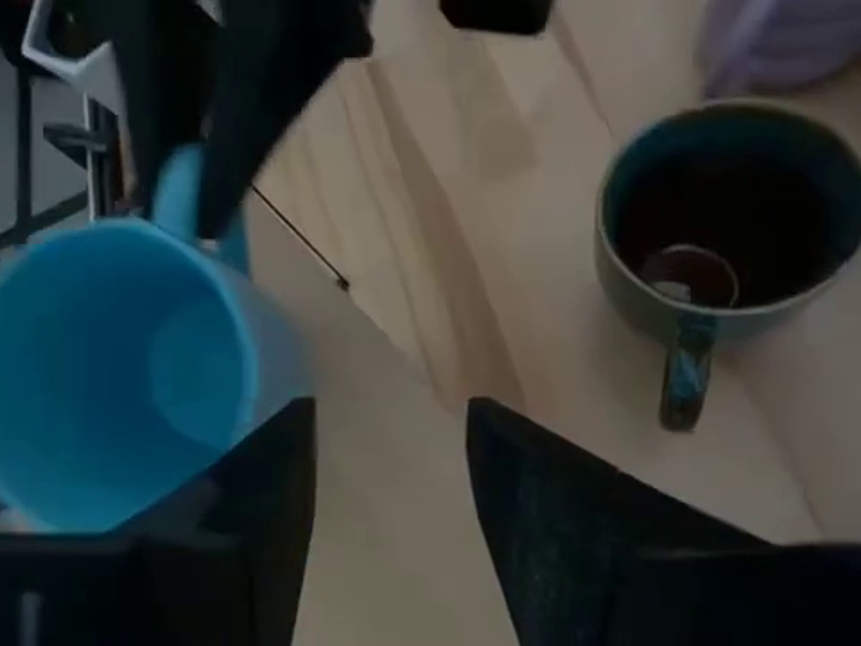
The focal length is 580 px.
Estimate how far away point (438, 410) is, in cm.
22.0
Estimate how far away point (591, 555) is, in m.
0.064
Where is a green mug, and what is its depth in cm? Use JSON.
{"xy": [732, 218], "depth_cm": 29.8}
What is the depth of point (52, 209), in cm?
185.1
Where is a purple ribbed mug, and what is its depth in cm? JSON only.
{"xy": [777, 43], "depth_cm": 31.4}
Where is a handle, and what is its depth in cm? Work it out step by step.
Location: (689, 352)
Endpoints: (679, 431), (695, 318)
Apparent size = sqrt((695 - 679)**2 + (431 - 318)**2) = 114 px
Actual size ~ 4.8 cm
Distance from the camera = focal length * actual size / apparent size = 580 * 4.8 / 114 = 24.4 cm
